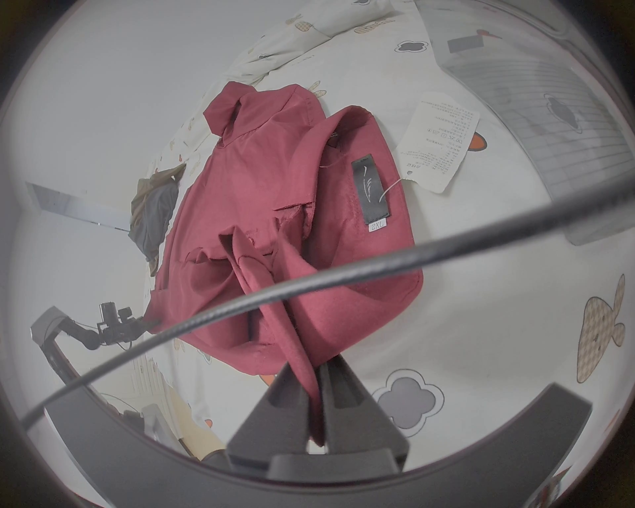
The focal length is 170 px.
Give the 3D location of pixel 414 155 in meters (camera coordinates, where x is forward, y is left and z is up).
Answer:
(0.106, -0.072, 0.073)

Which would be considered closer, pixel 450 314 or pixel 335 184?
pixel 450 314

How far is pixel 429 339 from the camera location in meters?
0.084

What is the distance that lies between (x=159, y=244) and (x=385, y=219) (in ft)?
2.674

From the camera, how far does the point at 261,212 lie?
17.0cm

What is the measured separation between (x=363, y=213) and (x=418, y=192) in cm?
4.3

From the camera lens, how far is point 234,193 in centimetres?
21.0

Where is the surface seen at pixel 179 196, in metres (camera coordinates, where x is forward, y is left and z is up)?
(0.504, 0.497, 0.210)

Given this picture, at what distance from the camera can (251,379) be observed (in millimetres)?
154

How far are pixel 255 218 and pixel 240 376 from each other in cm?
18.2

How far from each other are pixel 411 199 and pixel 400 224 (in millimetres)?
28

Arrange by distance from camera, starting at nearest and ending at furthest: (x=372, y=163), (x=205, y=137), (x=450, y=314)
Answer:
(x=450, y=314) → (x=372, y=163) → (x=205, y=137)

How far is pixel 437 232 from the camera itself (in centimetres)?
9.3

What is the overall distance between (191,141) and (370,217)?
84.1cm

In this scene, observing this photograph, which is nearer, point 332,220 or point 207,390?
point 332,220

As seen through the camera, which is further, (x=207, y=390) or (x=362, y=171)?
(x=207, y=390)

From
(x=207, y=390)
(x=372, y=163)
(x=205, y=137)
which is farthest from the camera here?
(x=205, y=137)

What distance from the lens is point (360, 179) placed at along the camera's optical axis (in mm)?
107

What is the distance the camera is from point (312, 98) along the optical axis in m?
0.172

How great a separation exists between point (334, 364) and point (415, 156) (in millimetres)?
143

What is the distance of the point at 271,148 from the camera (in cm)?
17.1

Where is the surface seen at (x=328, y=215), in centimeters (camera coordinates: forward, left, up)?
(11.8, -0.8, 2.7)

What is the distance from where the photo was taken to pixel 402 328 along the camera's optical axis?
0.309 ft
